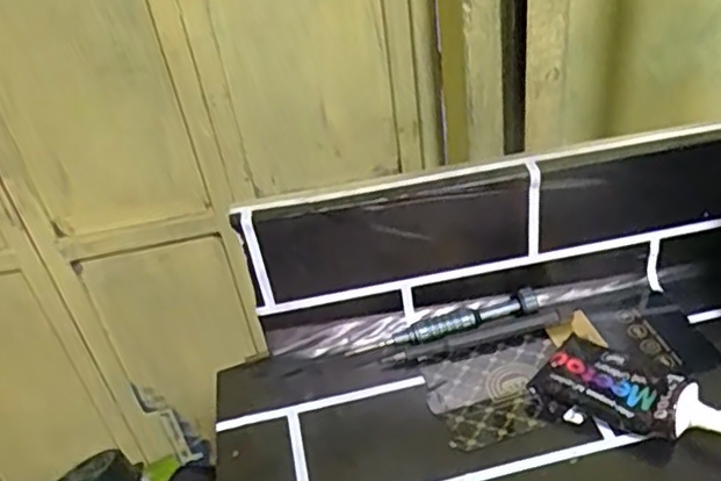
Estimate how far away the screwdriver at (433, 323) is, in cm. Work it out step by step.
Edges: (348, 354), (538, 297)
True size across the view ≈ 11.4 cm
Size in the image = √((538 − 348)² + (354 − 297)²) = 198 px
Focal length ≈ 730 px
Depth = focal length × true size / size in the image = 730 × 11.4 / 198 = 42.0 cm
